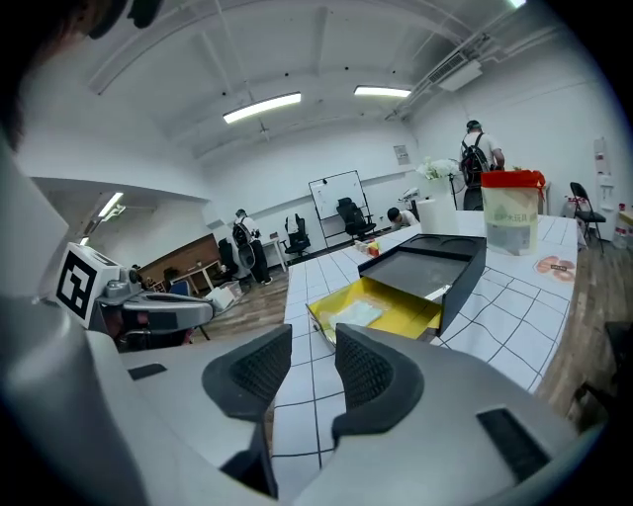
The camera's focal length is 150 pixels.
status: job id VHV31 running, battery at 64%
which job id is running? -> the job id running is VHV31.
What's farther from the viewpoint: the package @ (x=359, y=313) or pixel (x=323, y=175)? Reply in plain English. -> Pixel (x=323, y=175) is farther.
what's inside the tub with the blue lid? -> the lid is red, not blue; something greyish is inside
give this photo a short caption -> gripper over a table in a white workshop
I want to know how far pixel (x=420, y=139) is from the camera. Reply in plain English. -> About 10.5 ft.
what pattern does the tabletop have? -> it's white with a grid of dark lines.
Say how far the package @ (x=359, y=313) is from pixel (x=302, y=337). Reply in plain English. -> About 0.4 ft apart.
How far is pixel (x=357, y=175) located from pixel (x=308, y=113)? Reply in plain English. -> Roughly 6.2 ft.
